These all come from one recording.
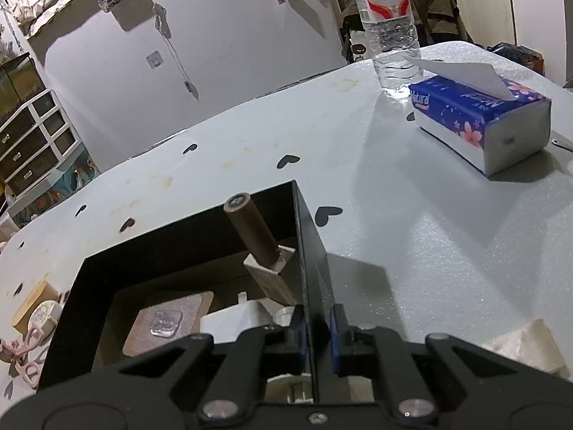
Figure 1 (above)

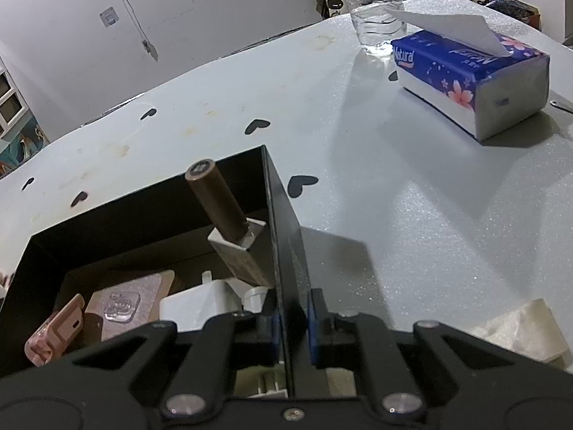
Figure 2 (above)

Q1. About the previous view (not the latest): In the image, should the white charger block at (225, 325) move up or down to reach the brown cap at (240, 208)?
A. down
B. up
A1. B.

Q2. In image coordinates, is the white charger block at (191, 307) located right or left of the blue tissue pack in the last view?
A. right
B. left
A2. B.

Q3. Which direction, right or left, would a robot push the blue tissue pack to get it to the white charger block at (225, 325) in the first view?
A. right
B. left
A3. B.

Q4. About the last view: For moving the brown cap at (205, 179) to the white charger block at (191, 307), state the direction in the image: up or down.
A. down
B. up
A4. A.

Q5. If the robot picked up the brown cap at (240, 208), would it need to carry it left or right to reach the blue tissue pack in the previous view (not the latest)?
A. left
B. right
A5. B.

